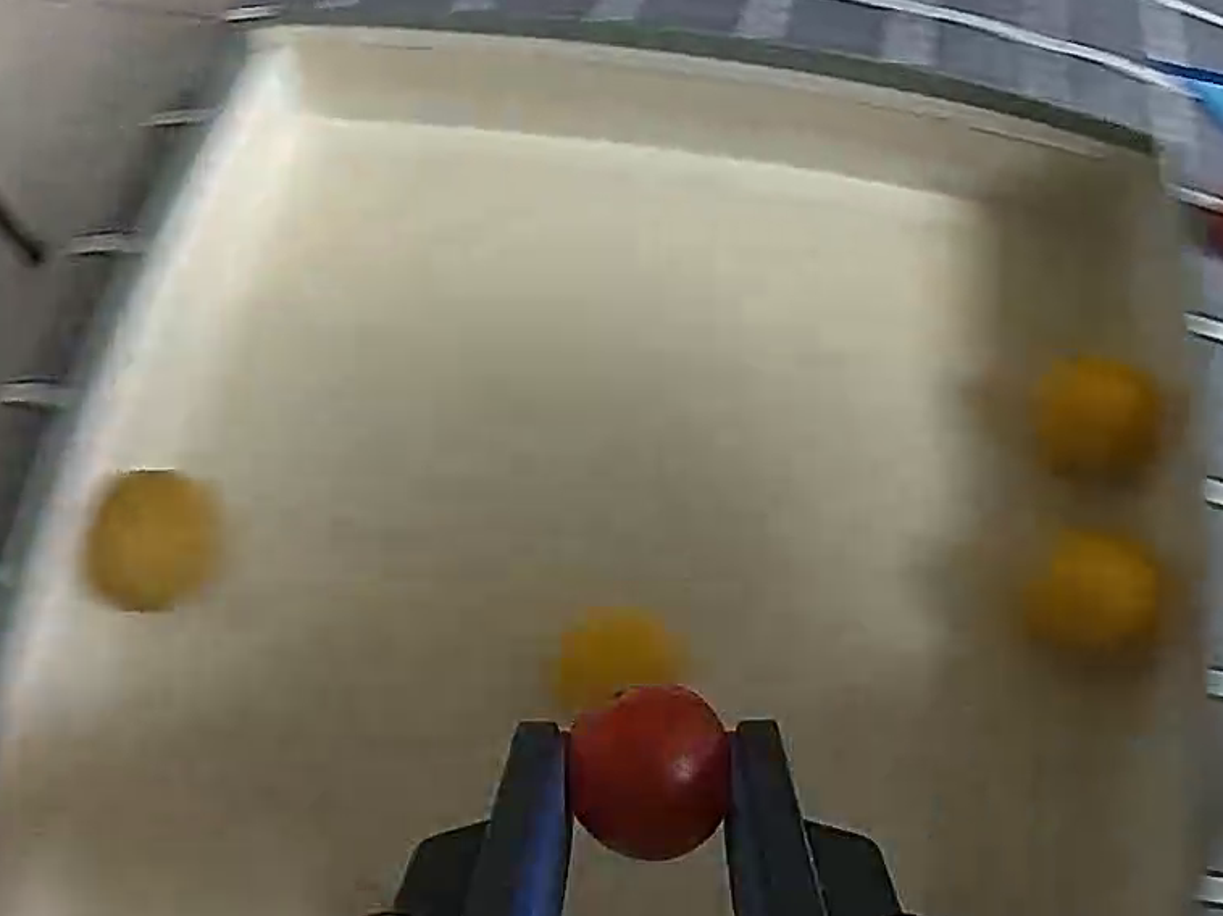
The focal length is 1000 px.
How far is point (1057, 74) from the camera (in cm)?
24.5
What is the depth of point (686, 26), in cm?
25.0
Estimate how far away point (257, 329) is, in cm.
21.0
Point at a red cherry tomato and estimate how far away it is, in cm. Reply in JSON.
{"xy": [652, 750], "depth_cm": 11.5}
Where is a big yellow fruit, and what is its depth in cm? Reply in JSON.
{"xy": [1091, 408], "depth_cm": 18.5}
